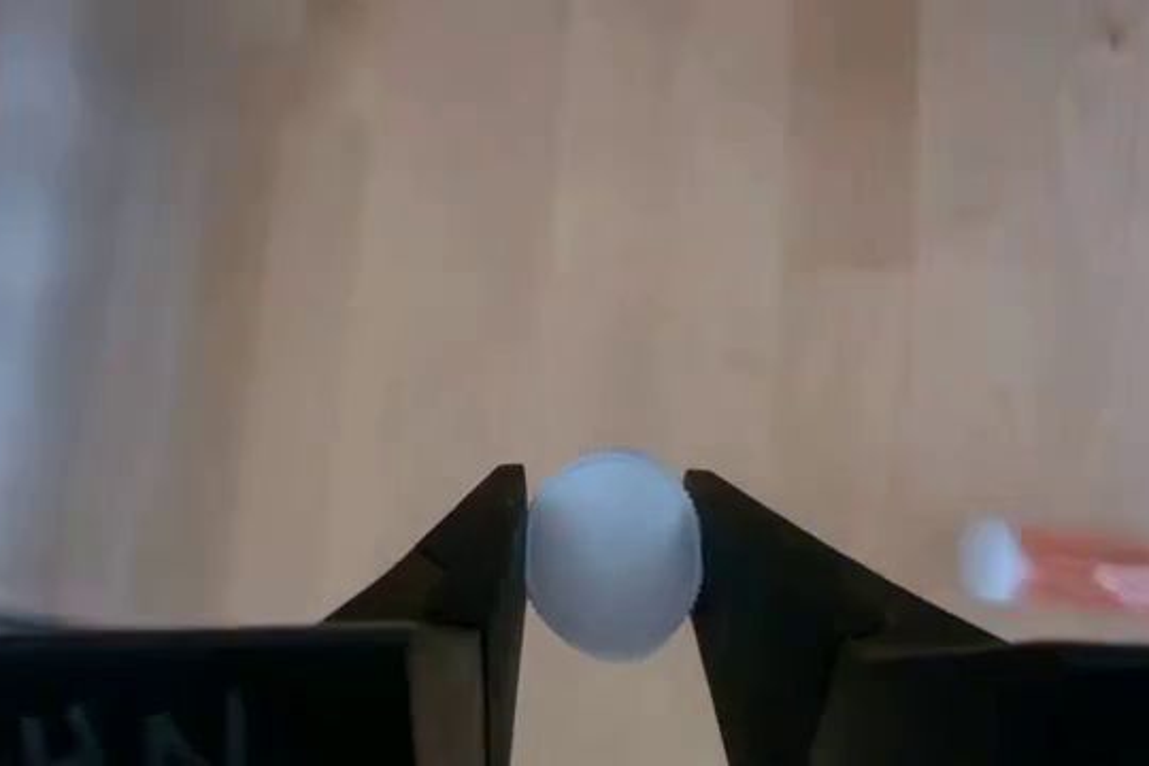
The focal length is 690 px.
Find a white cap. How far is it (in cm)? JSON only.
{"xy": [996, 567], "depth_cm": 26.8}
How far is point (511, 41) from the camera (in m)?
0.321
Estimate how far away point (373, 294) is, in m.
0.340
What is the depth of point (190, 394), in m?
0.353
